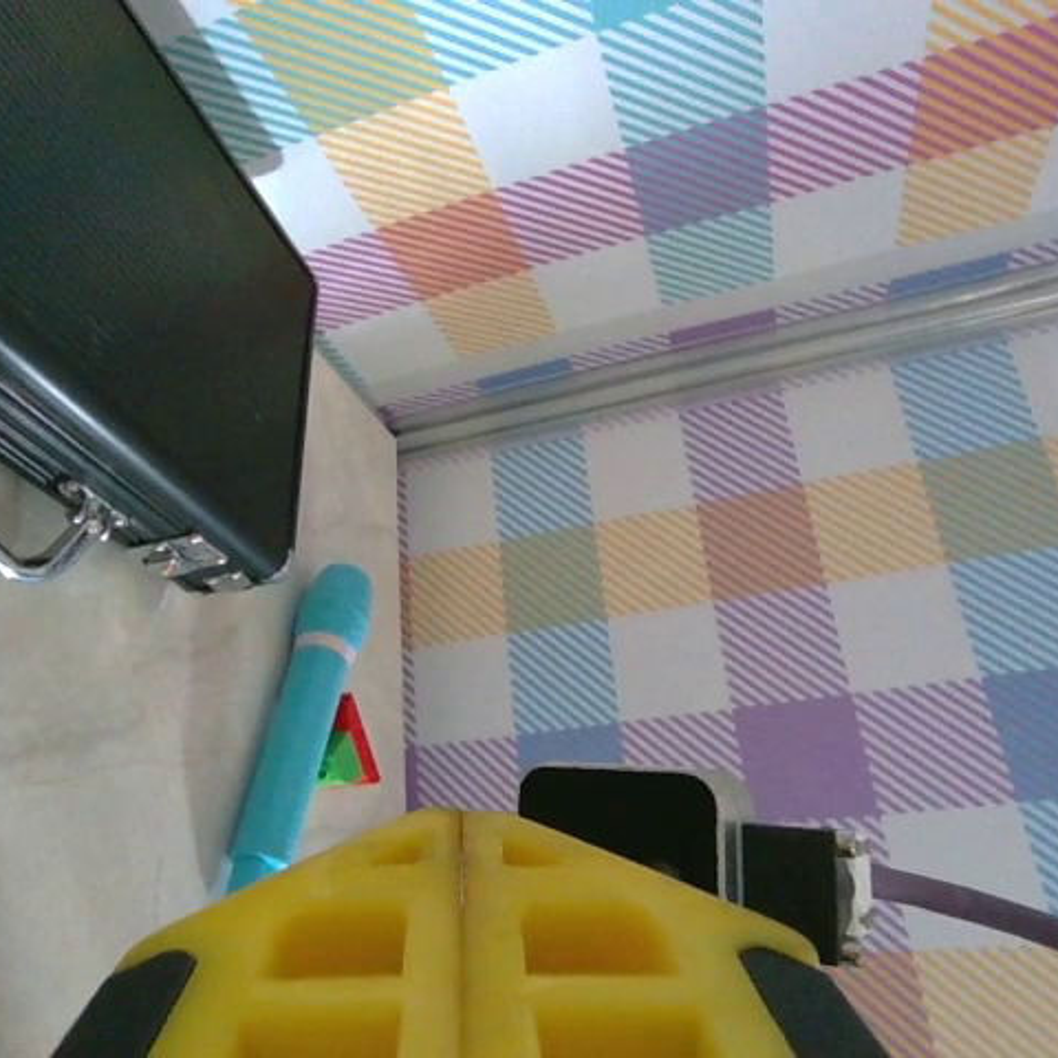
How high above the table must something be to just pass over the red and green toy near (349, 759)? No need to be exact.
The top of the red and green toy near (349, 759) is 3 cm above the table.

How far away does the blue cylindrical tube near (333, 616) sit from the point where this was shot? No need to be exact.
Along the camera's viewing axis, the blue cylindrical tube near (333, 616) is 54 cm out.

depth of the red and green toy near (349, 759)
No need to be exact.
In this image, the depth of the red and green toy near (349, 759) is roughly 52 cm.

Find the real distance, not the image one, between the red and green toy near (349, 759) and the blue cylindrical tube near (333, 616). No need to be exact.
A straight line from the red and green toy near (349, 759) to the blue cylindrical tube near (333, 616) would be 9 cm long.

